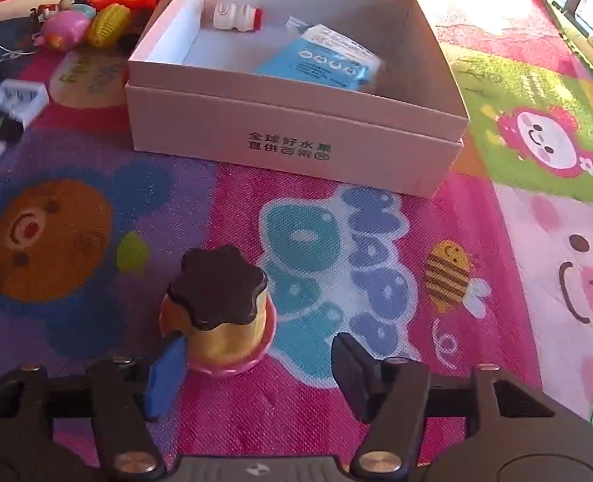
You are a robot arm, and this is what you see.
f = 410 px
Compare the depth of the golden pudding toy at (219, 312) and the blue packet at (322, 59); which is closer to the camera? golden pudding toy
Tell me how far it is between the pink toy at (66, 28) and the yellow toy at (109, 24). Answer in meters. Number only. 0.040
Determine the distance from the open pink cardboard box at (297, 128) to the blue packet at (322, 59). Answer in meters. Number only. 0.072
what depth is the small white bottle at (236, 17) at
Answer in meters. Number only. 0.342
Quick sanity check: the open pink cardboard box at (297, 128) more than 0.099 m out from the camera? Yes or no? Yes.
Taking depth into account, what's the distance between the small white bottle at (236, 17) and the surface at (478, 126)? Answer in meters. Number only. 0.240
Which one is deeper in the image, the surface at (186, 182) or the yellow toy at (109, 24)? yellow toy at (109, 24)
